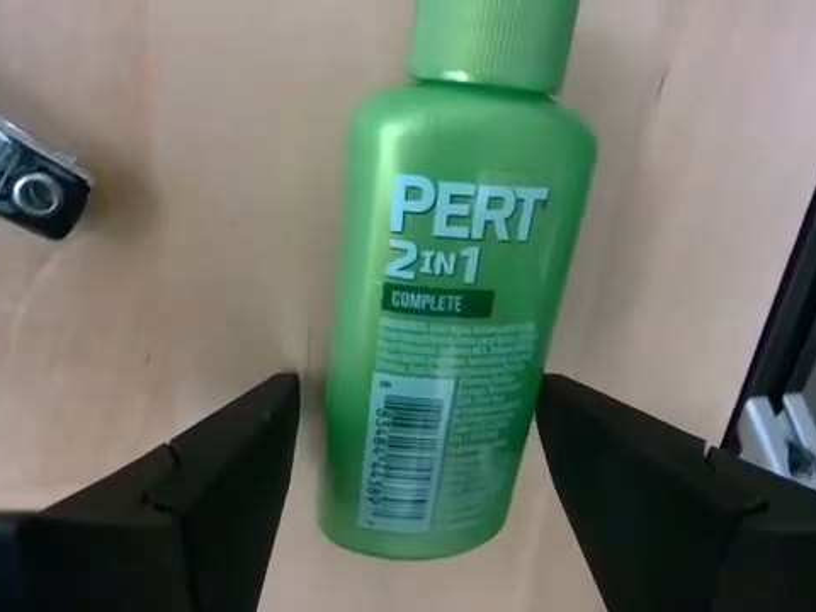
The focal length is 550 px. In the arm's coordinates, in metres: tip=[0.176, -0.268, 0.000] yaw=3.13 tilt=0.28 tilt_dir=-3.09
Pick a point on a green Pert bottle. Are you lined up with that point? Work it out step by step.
Green Pert bottle: at (473, 257)
Going straight down, the gripper lands at: (417, 406)
Gap right in the image ≈ -0.001 m
Gap up in the image ≈ 0.036 m
Image right, in the arm's axes = (cos(yaw), sin(yaw)) = (cos(3.13), sin(3.13)) = (-1.000, 0.012)
Image up, in the arm's axes = (-sin(yaw), cos(yaw)) = (-0.012, -1.000)
Move = gap right × image right + gap up × image up = -0.001 × (-1.000, 0.012) + 0.036 × (-0.012, -1.000) = (0.001, -0.036) m
Target = tip + move = (0.176, -0.268) + (0.001, -0.036) = (0.177, -0.304) m
Distance to move = √(0.001² + (-0.036)²) = 0.036 m
Lined up (within 0.02 m)? 0.036 ≥ 0.02, so no
